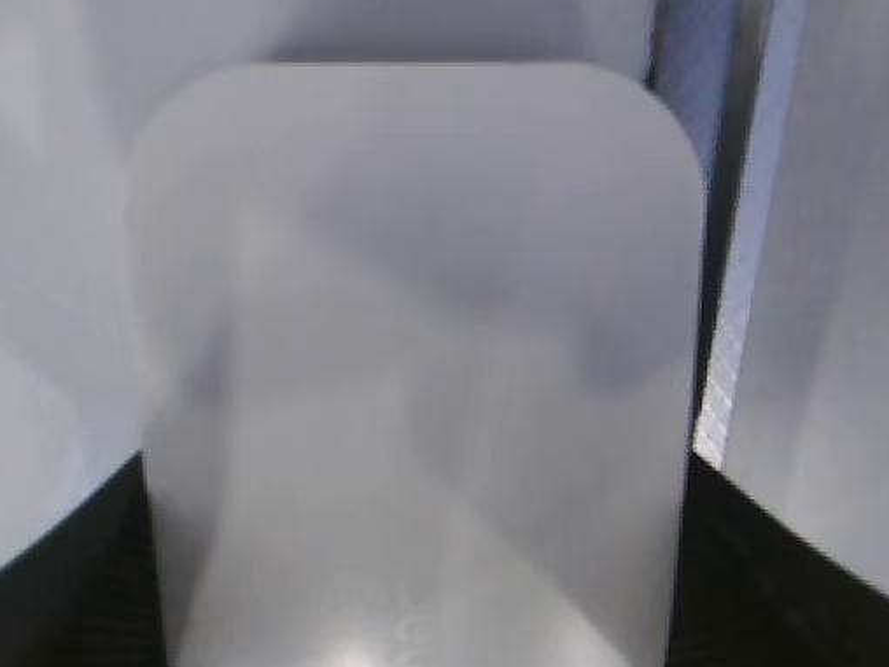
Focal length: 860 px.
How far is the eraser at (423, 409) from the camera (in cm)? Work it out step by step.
Real size: about 6.1 cm
Endpoints: (146, 409), (688, 409)
Size in the image = 688 - 146 = 542 px
Distance from the camera = focal length * real size / size in the image = 860 * 6.1 / 542 = 9.7 cm
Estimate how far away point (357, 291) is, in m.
0.094
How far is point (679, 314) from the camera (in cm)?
9.5
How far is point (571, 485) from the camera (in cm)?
9.8
